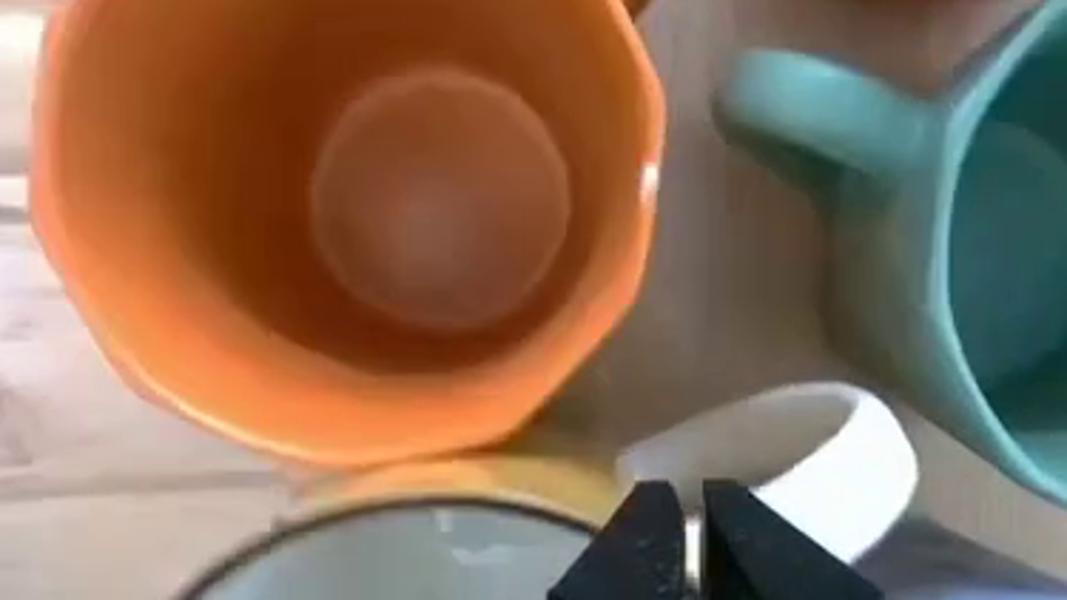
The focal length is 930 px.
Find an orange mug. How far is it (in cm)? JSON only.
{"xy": [348, 163], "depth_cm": 21.4}
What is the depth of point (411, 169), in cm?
21.5
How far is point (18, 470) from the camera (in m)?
0.274
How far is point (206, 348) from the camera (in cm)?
14.3
